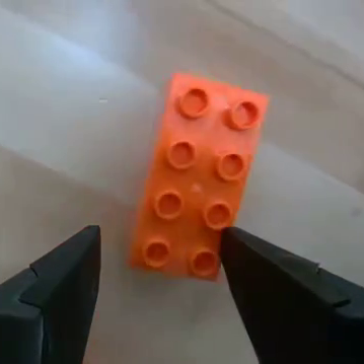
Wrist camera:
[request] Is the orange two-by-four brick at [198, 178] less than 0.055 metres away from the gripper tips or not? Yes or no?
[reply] yes
